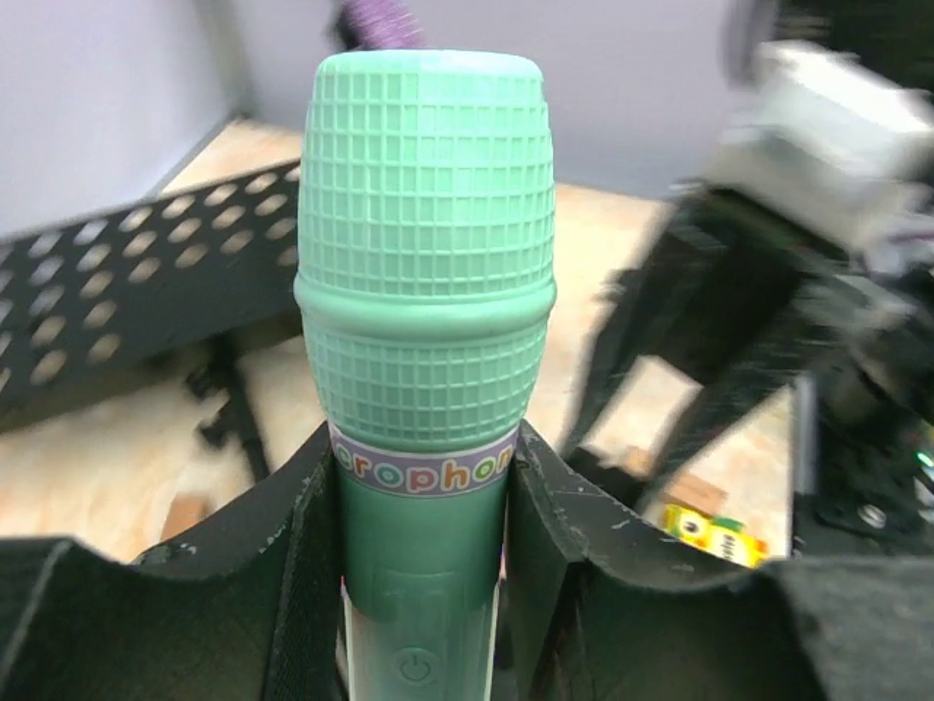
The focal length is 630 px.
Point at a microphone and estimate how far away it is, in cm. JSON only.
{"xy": [423, 288], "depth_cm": 9.1}
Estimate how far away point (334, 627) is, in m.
0.105
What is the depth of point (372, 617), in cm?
12.1
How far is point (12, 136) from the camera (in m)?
0.600
